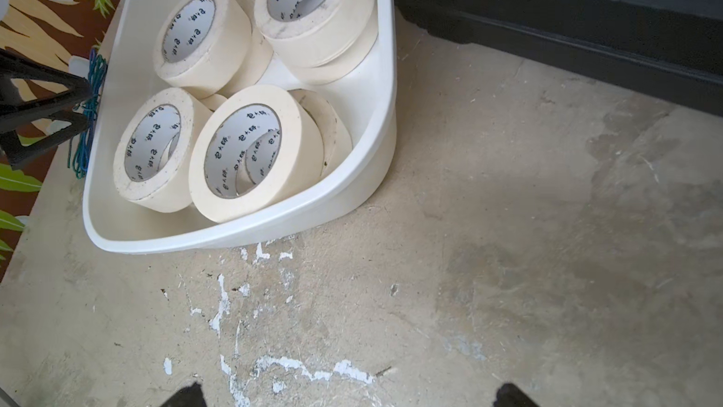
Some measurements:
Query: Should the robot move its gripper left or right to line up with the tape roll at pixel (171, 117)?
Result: Left
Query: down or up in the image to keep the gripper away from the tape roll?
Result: Down
